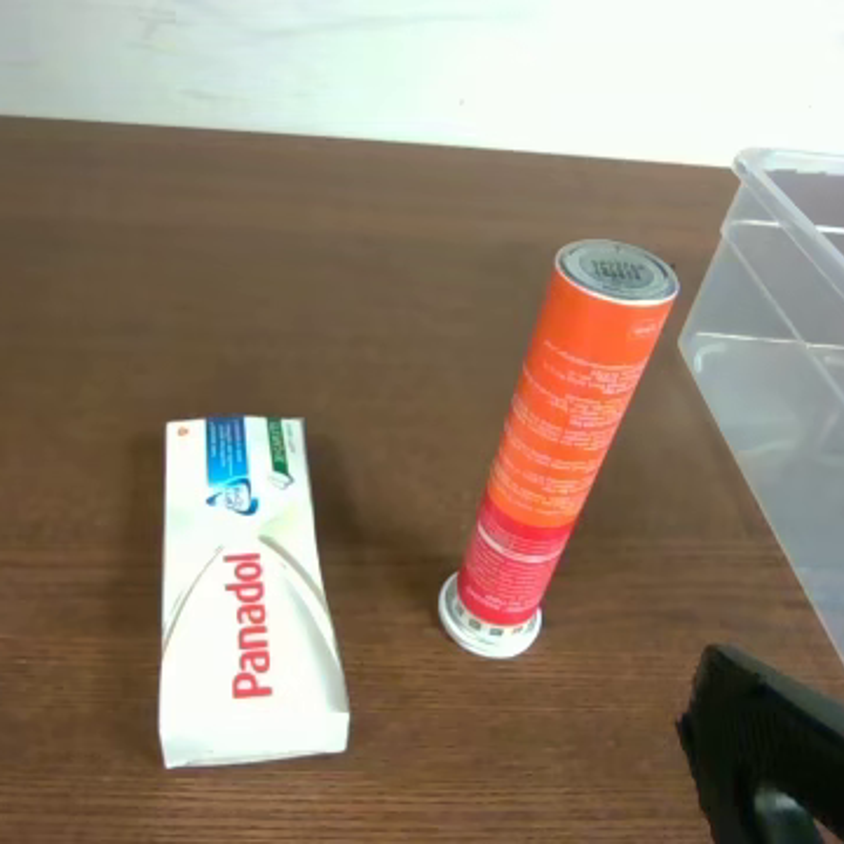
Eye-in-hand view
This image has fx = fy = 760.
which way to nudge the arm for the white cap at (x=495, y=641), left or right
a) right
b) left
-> a)
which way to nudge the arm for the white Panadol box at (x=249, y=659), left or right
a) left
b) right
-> a)
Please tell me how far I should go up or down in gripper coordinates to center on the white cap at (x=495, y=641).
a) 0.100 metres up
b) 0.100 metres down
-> b)
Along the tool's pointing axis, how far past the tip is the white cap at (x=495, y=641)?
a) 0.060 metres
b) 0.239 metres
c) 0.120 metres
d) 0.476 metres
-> c)
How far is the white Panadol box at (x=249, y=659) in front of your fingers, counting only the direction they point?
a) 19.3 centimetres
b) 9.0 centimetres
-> b)
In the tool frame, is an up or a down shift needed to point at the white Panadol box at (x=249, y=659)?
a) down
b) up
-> a)
